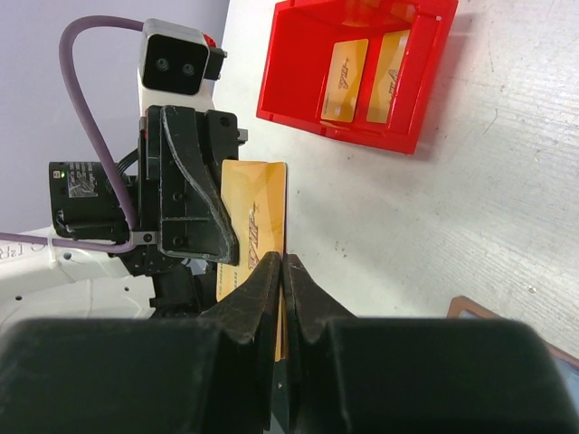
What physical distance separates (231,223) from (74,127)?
0.608 m

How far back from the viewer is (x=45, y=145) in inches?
25.09

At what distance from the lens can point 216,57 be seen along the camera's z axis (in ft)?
0.841

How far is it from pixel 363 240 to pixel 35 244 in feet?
1.068

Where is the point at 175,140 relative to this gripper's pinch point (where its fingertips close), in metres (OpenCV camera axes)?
(-0.068, -0.066, 0.075)

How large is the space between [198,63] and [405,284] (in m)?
0.256

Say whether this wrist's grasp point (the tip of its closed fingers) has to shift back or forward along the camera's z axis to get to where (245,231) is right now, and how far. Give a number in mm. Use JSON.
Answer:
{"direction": "forward", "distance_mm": 28}

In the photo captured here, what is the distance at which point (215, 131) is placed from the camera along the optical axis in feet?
0.790

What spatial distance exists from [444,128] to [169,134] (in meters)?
0.220

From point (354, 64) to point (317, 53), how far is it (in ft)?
0.154

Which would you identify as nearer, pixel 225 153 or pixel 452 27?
pixel 225 153

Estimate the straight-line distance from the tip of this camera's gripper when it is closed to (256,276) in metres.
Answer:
0.038

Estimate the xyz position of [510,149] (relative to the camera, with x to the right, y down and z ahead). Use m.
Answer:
(0.162, -0.048, 0.256)

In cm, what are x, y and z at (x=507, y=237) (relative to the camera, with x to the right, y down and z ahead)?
(16.1, 1.6, 25.8)

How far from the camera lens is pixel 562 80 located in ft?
0.756

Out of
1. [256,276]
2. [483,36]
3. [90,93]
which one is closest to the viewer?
[256,276]

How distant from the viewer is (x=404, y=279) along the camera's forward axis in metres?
0.331

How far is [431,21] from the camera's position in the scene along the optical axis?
0.269 meters

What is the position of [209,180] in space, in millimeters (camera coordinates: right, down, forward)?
(-46, -21, 211)

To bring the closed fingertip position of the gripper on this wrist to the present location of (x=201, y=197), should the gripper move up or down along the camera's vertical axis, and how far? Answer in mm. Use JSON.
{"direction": "up", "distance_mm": 29}

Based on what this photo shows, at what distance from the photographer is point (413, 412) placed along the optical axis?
0.028 m

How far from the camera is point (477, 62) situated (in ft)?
0.902

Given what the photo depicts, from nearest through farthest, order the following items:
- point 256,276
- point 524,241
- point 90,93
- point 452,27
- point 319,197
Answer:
point 256,276 → point 524,241 → point 452,27 → point 319,197 → point 90,93

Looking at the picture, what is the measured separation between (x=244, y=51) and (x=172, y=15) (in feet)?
0.623

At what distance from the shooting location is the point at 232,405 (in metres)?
0.052

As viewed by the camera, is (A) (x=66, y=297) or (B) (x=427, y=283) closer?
(B) (x=427, y=283)

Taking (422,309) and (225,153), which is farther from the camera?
(422,309)
